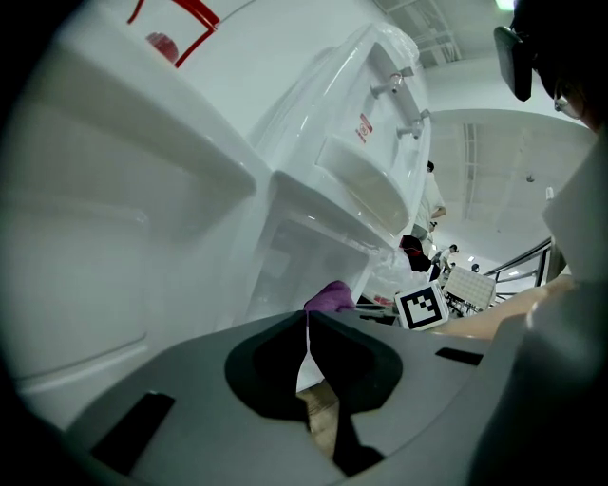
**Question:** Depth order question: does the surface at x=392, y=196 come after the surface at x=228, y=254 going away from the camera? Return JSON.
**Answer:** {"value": true}

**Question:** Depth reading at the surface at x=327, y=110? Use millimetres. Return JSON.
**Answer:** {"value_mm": 114}

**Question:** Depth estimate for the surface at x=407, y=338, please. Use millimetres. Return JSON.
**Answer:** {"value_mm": 56}

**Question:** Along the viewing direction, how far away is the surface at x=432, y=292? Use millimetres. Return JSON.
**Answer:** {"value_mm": 162}

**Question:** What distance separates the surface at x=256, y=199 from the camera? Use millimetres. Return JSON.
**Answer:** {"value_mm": 104}

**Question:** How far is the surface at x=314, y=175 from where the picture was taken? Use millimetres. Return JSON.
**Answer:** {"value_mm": 119}

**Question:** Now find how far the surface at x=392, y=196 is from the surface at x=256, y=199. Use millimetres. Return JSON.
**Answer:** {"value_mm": 151}

